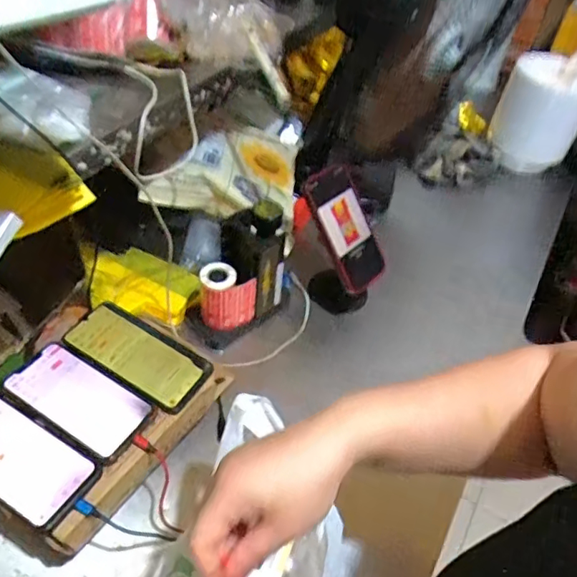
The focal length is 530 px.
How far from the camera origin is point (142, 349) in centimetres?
60.4

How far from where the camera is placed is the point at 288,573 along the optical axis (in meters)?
0.485

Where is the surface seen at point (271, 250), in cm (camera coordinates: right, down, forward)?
(-2.2, -4.9, 69.2)

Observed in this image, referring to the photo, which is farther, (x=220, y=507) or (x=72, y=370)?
(x=72, y=370)

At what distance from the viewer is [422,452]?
0.382m

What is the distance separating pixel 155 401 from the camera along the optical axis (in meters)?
0.565

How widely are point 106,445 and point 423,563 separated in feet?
1.551

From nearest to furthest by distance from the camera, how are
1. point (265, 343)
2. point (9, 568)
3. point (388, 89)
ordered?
point (9, 568) < point (265, 343) < point (388, 89)

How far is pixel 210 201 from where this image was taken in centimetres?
76.5

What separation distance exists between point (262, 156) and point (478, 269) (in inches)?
30.31

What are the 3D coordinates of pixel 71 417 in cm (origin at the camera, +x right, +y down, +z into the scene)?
(-21.9, 13.1, 53.5)

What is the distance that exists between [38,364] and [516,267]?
120.0 centimetres

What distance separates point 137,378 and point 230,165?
35.2 cm

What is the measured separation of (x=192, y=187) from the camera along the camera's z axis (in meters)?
0.742

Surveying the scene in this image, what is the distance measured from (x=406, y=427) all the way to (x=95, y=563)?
369 mm

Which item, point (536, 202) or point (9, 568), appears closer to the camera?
point (9, 568)

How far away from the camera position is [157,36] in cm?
61.9

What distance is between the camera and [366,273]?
78.4 cm

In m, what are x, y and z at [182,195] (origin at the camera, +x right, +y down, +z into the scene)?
(-0.149, -0.131, 0.743)

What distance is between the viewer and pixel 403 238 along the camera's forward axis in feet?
4.112

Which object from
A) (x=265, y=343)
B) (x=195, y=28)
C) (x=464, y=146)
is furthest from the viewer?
(x=464, y=146)

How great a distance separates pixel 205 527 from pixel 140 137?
0.409 metres

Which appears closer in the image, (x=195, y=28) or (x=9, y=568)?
(x=9, y=568)
